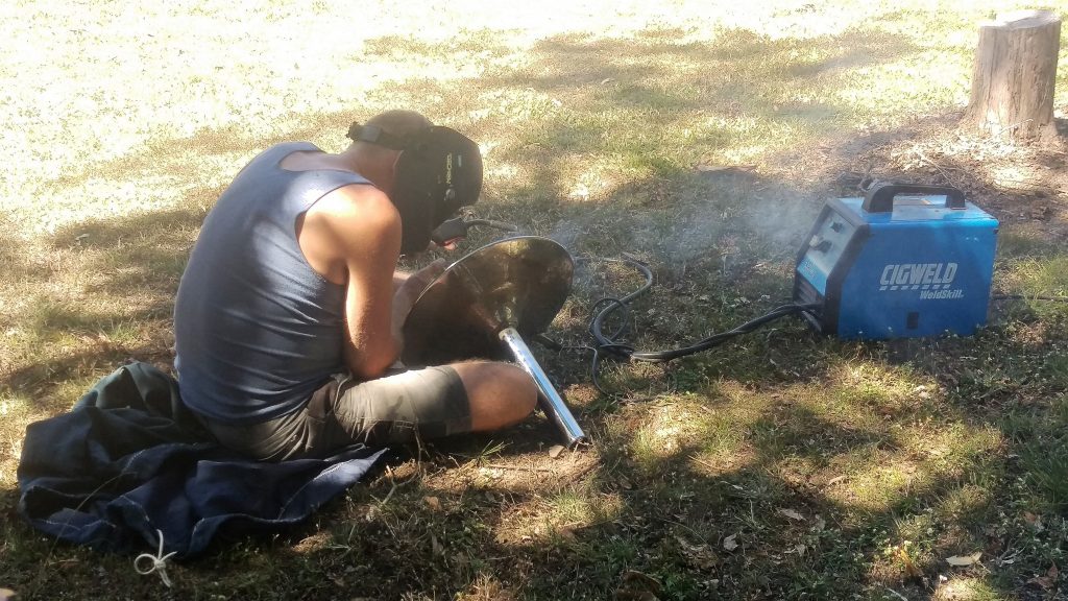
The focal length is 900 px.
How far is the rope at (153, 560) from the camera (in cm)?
260.9
